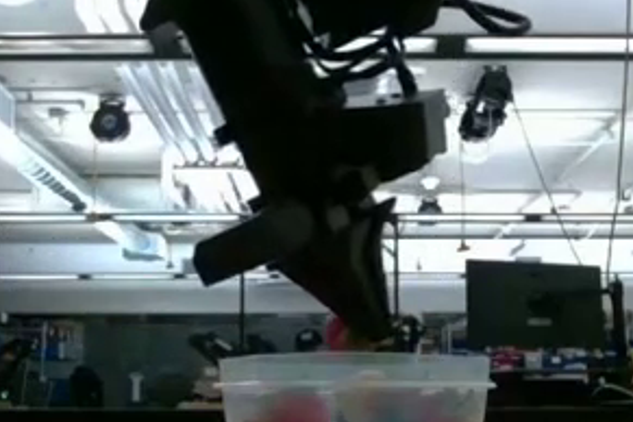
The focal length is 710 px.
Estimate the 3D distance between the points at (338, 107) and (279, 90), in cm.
3.4
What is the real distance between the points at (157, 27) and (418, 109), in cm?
14.3
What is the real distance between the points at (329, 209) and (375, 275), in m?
0.061
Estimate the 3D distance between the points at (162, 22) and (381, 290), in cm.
18.5
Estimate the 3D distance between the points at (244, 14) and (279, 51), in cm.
2.4
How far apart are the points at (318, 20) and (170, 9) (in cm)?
7.6
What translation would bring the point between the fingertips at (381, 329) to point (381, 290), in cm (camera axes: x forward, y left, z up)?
-0.7, 0.1, 2.3
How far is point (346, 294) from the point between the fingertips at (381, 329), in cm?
3.3
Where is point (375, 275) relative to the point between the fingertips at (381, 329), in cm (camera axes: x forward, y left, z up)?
-1.0, 0.4, 3.2
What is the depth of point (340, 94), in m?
0.387
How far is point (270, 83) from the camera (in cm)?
36.2
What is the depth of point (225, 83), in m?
0.368
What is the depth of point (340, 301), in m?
0.412
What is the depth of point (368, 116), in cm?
34.6
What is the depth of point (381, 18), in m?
0.381
